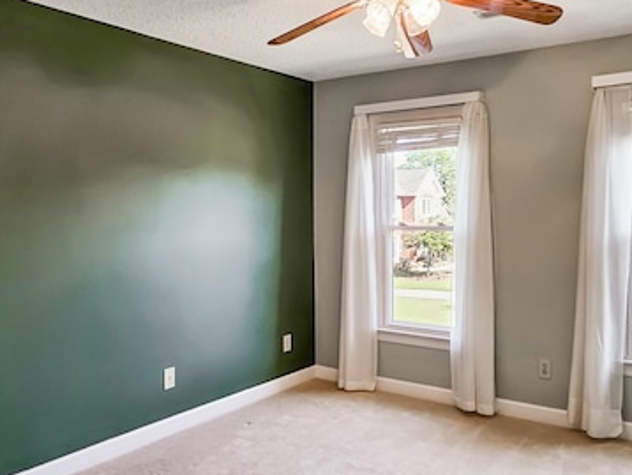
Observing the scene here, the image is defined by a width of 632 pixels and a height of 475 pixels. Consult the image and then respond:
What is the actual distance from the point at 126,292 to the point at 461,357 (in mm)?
2220

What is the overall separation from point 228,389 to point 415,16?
9.45ft

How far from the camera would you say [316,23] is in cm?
242

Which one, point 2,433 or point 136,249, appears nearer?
point 2,433

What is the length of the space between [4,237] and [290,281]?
7.06 ft

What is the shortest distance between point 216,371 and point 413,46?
2.57 meters

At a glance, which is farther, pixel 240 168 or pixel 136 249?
pixel 240 168

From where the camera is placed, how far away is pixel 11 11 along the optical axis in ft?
9.61

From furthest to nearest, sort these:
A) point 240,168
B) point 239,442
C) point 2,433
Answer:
point 240,168
point 239,442
point 2,433

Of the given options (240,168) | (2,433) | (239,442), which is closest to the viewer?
(2,433)

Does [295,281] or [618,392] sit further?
[295,281]

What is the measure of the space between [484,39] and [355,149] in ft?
4.24

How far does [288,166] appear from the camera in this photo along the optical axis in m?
4.57

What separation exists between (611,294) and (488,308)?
0.79 meters

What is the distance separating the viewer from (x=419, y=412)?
3945mm

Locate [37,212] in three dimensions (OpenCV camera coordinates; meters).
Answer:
(-1.41, -0.13, 3.06)

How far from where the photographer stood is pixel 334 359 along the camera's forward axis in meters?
4.73

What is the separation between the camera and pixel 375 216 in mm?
4432

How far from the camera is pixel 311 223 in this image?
4796 millimetres

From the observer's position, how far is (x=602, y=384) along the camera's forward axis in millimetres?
3339

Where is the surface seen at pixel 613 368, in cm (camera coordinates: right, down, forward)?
(179, 78, 335)

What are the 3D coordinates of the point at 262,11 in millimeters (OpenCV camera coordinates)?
(-277, -1191, 3044)

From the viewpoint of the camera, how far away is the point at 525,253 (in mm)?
3744
